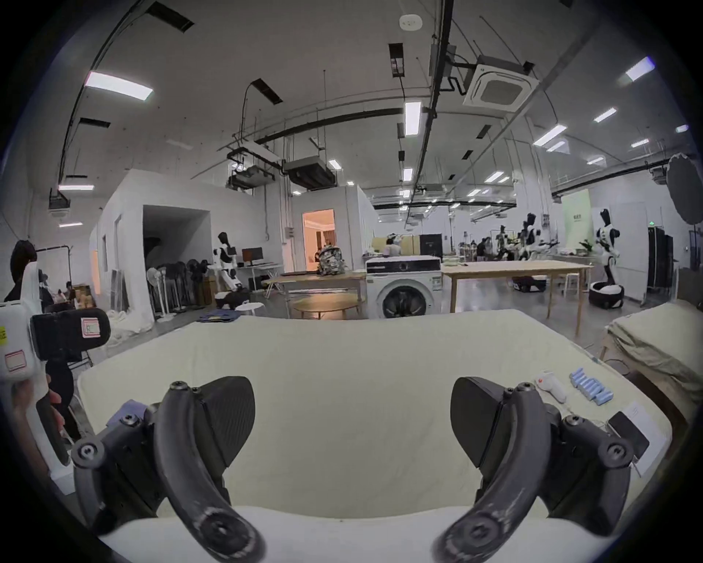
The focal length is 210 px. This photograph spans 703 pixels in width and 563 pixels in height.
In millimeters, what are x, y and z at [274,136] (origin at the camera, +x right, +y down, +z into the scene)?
(-1706, -3186, 3669)

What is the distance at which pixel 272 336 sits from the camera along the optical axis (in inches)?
37.33

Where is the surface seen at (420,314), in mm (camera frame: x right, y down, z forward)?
(566, 271, 1635)

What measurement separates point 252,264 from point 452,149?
9084 millimetres

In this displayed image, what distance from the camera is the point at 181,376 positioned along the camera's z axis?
53.0 cm

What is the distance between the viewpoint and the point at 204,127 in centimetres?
416.3

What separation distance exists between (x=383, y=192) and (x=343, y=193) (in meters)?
3.00

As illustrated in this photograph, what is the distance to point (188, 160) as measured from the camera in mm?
5173

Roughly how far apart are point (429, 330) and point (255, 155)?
5.33 meters

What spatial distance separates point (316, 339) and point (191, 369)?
0.56 meters

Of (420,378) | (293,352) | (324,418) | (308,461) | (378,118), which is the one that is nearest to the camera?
(308,461)

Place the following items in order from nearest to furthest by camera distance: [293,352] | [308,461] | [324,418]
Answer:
[308,461] → [324,418] → [293,352]

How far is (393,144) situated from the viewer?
7163 mm

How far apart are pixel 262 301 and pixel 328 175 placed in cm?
411.9

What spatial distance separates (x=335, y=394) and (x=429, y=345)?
422 mm

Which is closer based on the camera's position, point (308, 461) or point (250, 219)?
point (308, 461)

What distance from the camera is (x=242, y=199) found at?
5532 mm

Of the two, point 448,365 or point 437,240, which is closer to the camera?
point 448,365

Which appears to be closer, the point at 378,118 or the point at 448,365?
the point at 448,365

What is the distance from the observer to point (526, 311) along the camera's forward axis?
2370mm

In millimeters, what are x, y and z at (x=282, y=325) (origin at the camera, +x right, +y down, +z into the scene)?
(-391, 247, 1122)

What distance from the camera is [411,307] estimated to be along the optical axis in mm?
1639

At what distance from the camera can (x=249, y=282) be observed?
5.54 meters
